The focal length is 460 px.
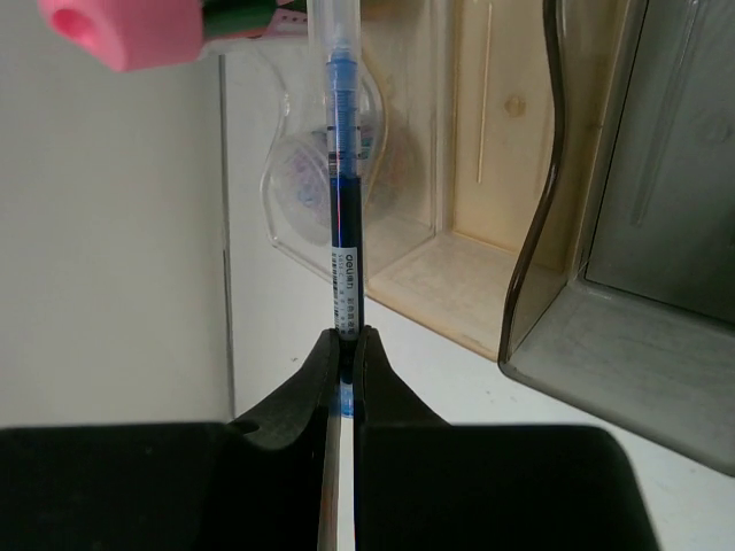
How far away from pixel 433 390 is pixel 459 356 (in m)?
0.053

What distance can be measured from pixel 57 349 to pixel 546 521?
50.2 cm

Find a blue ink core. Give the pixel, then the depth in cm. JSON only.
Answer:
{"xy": [342, 230], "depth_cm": 12.0}

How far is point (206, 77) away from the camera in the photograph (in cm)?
35.1

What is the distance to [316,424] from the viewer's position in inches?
2.90

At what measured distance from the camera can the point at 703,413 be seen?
146 mm

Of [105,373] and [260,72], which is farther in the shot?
[105,373]

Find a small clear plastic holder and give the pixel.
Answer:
(301, 195)

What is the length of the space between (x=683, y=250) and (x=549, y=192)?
0.221 feet

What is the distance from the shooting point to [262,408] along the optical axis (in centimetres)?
8.3

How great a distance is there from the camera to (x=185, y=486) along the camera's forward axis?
3.1 centimetres

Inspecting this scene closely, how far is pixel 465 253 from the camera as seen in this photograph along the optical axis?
9.27 inches

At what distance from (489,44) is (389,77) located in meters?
0.053

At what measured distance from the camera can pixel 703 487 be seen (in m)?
0.213

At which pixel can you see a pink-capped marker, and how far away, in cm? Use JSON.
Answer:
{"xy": [126, 25], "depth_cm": 13.6}

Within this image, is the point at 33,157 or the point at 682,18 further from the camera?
the point at 33,157

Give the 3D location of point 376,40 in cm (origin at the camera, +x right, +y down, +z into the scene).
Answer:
(0.3, -11.1, 21.1)

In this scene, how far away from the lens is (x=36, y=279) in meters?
0.357

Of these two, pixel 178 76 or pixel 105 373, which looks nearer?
pixel 178 76

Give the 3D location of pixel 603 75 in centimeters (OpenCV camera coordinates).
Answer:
(8.4, -7.3, 16.1)
